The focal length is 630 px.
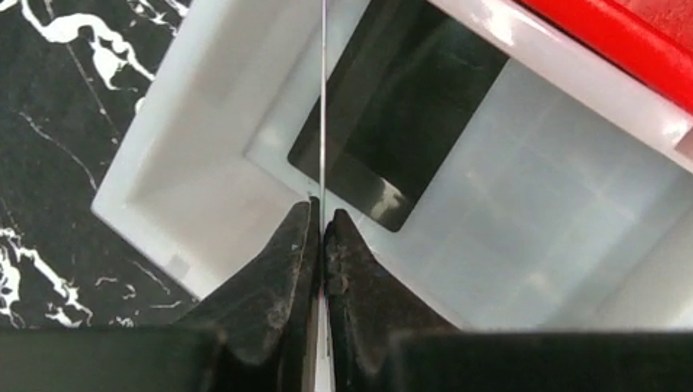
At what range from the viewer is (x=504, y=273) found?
0.783 feet

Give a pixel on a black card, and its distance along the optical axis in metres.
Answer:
(407, 102), 0.232 metres

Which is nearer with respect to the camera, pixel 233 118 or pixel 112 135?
pixel 233 118

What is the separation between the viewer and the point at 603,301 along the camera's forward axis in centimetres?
22.9

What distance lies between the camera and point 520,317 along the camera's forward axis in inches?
9.44

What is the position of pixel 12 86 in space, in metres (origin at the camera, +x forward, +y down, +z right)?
(0.295, -0.053, -0.162)

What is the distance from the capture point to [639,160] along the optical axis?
0.700 feet

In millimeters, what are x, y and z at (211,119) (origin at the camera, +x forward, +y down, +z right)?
(209, -26, -45)

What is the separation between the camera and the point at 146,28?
263 millimetres

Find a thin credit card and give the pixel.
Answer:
(323, 102)

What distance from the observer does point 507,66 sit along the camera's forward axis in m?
0.219

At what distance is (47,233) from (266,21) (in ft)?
0.610

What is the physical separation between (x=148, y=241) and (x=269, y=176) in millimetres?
76

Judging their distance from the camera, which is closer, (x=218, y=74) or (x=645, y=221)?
(x=218, y=74)

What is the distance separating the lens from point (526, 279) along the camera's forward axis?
0.236 m

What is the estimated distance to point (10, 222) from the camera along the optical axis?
317 millimetres

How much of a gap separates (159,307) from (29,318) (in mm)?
84

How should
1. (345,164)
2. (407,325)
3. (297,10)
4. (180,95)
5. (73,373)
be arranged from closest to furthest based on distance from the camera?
1. (73,373)
2. (407,325)
3. (180,95)
4. (297,10)
5. (345,164)
